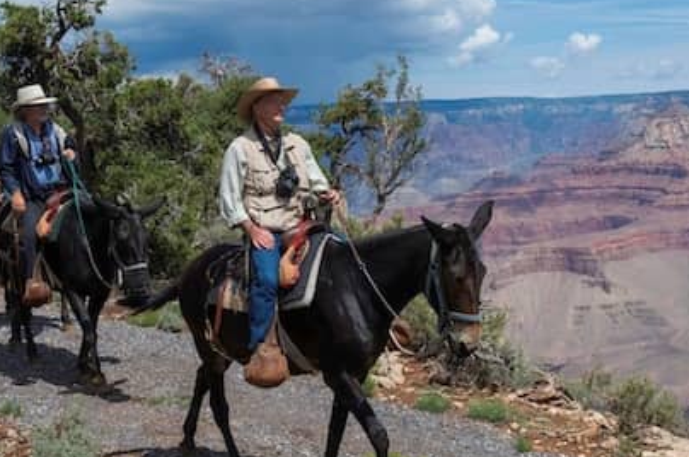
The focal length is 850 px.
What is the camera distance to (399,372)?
12579 mm

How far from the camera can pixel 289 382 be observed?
1131 centimetres

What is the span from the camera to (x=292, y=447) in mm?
8697

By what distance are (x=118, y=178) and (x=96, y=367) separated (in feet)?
24.1

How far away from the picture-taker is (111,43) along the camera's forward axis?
654 inches

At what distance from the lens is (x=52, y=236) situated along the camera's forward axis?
9911 millimetres

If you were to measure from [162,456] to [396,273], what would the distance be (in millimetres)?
3149

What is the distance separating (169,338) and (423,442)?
4.95 meters

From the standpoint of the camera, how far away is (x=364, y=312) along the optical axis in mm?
6494

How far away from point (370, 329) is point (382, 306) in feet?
0.67

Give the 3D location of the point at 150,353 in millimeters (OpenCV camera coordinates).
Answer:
(-2749, 1780, 12037)

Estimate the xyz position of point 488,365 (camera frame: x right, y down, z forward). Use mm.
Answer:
(2098, 1998, 12374)

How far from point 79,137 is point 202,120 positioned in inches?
324

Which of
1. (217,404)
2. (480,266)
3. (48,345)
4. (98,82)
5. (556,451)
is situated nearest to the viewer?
(480,266)

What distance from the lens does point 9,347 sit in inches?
452

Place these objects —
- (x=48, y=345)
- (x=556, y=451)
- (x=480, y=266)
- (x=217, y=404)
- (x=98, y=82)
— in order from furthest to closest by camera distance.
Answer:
(x=98, y=82) → (x=48, y=345) → (x=556, y=451) → (x=217, y=404) → (x=480, y=266)

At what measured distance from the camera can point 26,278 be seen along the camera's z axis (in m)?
9.94

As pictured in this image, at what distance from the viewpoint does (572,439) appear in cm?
1031

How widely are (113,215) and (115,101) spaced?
8.36 m

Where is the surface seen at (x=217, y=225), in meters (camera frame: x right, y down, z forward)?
(-2.83, -0.06, 18.83)

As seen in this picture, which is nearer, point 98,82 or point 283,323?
point 283,323

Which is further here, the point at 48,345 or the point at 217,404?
the point at 48,345

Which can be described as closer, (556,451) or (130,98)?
(556,451)
